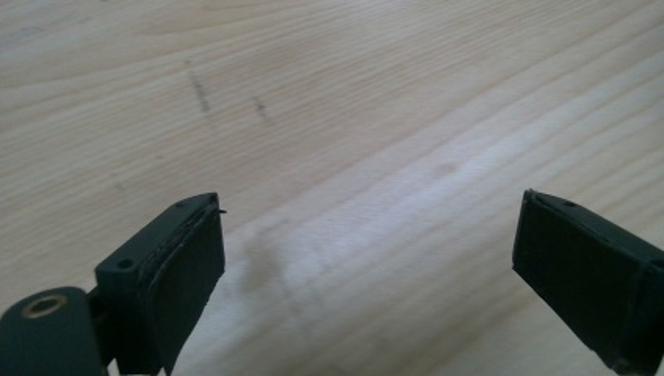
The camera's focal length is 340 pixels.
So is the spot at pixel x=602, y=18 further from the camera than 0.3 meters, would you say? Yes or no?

no

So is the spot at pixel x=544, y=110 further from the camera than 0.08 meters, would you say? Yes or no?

yes

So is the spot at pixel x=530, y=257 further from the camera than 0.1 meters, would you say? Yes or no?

no

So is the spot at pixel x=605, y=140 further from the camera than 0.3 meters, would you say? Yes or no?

no

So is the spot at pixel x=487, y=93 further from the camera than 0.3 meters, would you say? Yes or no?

no

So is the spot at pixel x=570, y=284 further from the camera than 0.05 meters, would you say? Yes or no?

yes

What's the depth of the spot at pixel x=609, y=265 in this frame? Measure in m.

0.064 meters

